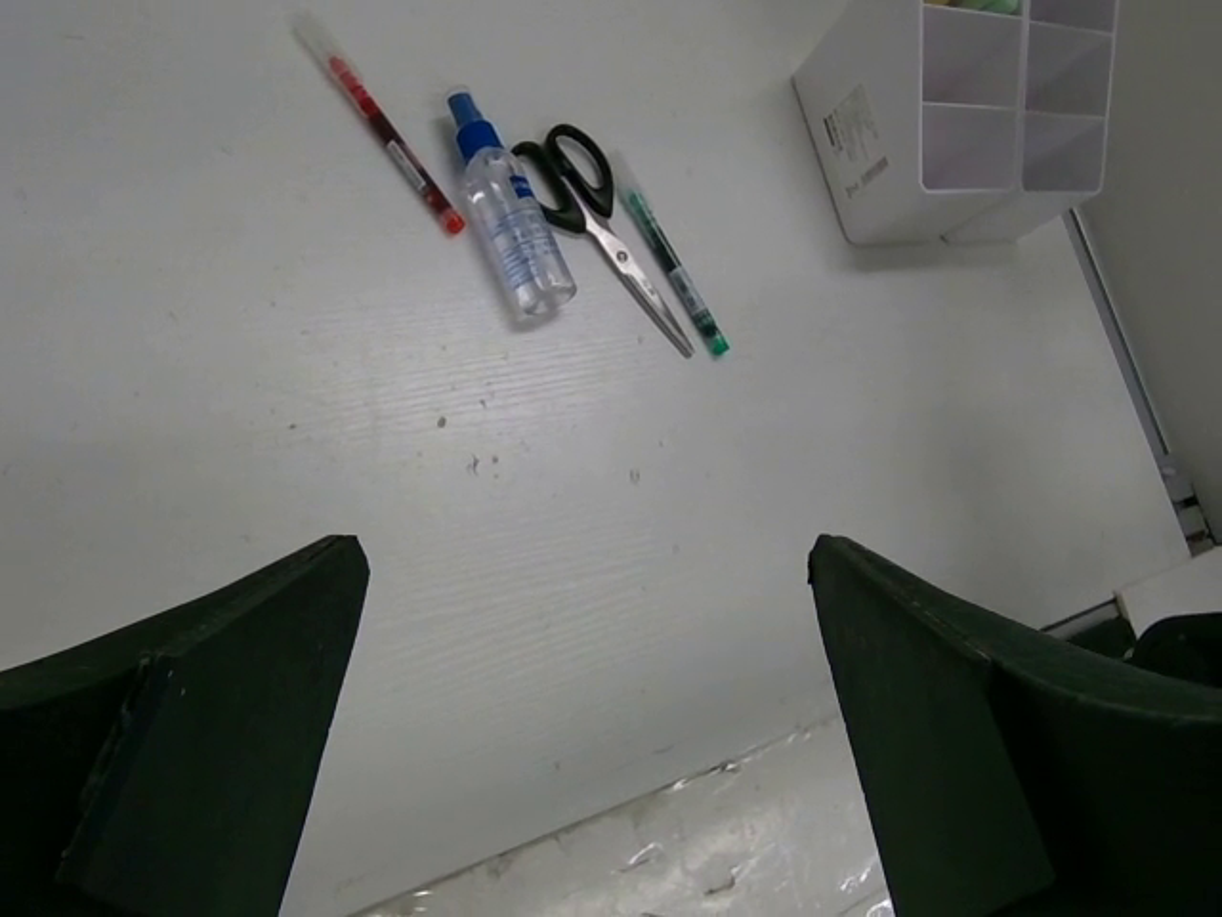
Suppose a gust pushed the black-handled scissors rightward in the camera's view. Would that bring it nearer to the red pen at column 312, row 33 side to side?
No
To fix the centring error on the organizer at column 957, row 119, should the camera be rotated left or right?
Right
Knock the red pen at column 312, row 33 into the green pen at column 631, row 190: which way does the green pen at column 631, row 190 go on camera, left or right?
Right
